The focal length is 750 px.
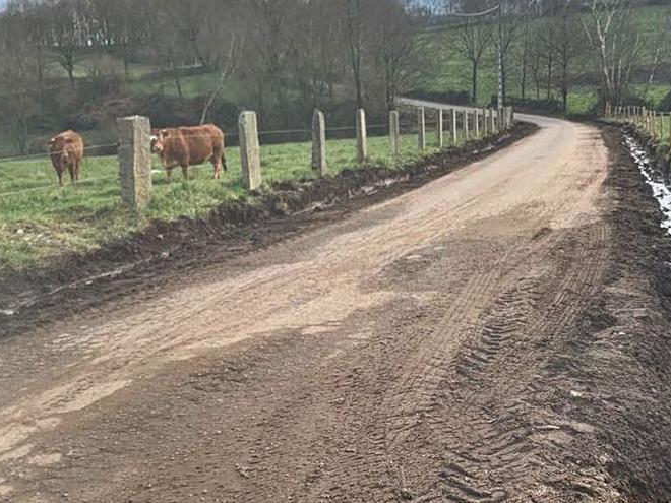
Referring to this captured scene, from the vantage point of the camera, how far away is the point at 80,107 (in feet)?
181

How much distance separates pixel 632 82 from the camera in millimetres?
61663

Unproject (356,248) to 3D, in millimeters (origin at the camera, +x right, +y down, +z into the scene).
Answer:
(240, -35, 8516)

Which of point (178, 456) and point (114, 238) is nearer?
point (178, 456)

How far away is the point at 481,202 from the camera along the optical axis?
38.1 feet

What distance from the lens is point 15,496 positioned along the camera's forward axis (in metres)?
3.52

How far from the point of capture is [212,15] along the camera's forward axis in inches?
2008

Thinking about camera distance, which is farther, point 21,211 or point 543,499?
point 21,211

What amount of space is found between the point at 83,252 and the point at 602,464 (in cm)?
602

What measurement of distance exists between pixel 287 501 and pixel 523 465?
3.71 feet

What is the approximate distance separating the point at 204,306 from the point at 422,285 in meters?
1.95

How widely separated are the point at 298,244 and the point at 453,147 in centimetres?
1454

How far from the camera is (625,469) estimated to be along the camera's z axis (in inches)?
145

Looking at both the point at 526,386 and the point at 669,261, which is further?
the point at 669,261

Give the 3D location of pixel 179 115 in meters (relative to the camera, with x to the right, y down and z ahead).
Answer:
(-10.92, -9.56, 53.13)

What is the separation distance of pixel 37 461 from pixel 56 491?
13.3 inches

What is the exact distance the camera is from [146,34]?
57863mm

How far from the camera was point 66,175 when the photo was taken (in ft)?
56.7

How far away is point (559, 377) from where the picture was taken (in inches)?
180

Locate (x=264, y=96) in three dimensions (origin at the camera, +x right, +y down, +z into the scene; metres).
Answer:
(-4.84, -10.70, 51.76)

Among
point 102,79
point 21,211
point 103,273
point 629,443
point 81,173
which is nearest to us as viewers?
point 629,443

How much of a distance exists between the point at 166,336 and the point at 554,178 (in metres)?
10.8

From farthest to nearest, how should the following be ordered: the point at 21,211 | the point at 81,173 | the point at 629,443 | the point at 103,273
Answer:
1. the point at 81,173
2. the point at 21,211
3. the point at 103,273
4. the point at 629,443
